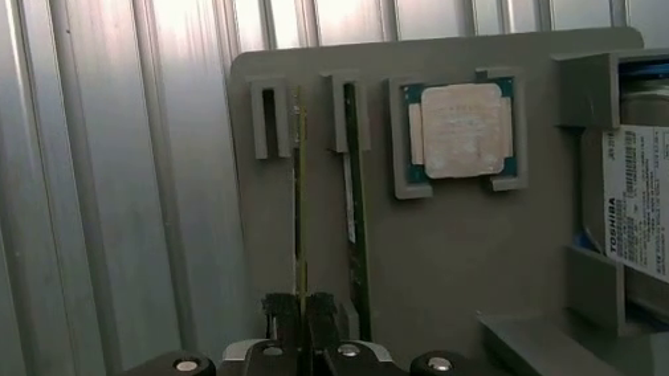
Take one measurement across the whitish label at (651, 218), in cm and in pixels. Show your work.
Real size: about 6.0 cm
Endpoints: (651, 127), (651, 274)
Size in pixels = 274 - 127 = 147 px
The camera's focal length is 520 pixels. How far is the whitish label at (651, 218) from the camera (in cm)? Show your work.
Distance from the camera = focal length * real size / size in pixels = 520 * 6.0 / 147 = 21.2 cm
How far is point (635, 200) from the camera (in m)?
0.216
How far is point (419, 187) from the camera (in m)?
0.245
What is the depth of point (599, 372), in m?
0.208
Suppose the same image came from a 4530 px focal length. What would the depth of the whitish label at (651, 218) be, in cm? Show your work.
Distance from the camera = focal length * real size / size in pixels = 4530 * 6.0 / 147 = 184.9 cm
